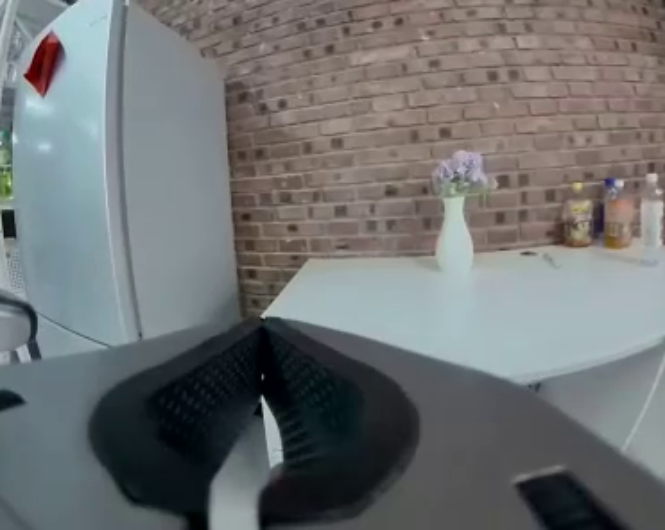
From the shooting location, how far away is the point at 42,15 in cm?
37.0

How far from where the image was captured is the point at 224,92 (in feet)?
2.781

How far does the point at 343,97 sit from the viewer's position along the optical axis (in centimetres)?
81.2

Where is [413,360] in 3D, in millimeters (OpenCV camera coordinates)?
(24, 29, 85)

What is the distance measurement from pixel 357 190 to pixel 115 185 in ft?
2.360

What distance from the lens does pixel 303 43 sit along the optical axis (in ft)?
2.502

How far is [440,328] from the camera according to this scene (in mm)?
513

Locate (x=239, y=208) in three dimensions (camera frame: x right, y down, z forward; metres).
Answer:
(-0.352, -0.207, 0.976)

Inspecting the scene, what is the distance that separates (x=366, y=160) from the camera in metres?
0.867

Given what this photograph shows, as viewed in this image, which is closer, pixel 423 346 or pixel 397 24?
pixel 423 346

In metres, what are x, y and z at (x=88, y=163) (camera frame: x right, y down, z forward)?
(-0.474, -0.174, 0.370)

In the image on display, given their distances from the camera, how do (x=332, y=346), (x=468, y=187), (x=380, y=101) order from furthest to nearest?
(x=380, y=101) → (x=468, y=187) → (x=332, y=346)

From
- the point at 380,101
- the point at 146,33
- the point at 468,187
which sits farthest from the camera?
the point at 380,101

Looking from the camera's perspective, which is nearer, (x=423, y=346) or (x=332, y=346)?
(x=332, y=346)

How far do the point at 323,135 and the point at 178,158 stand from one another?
1.626 ft

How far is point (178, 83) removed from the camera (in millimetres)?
540

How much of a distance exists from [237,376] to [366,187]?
86.7cm

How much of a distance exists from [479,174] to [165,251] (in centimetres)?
82.8

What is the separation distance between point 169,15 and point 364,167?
118.2 cm

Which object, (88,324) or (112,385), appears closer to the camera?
(112,385)

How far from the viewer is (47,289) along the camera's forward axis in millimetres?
491

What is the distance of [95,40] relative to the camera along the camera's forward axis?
0.288 metres

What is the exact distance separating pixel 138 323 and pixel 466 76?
1171 millimetres
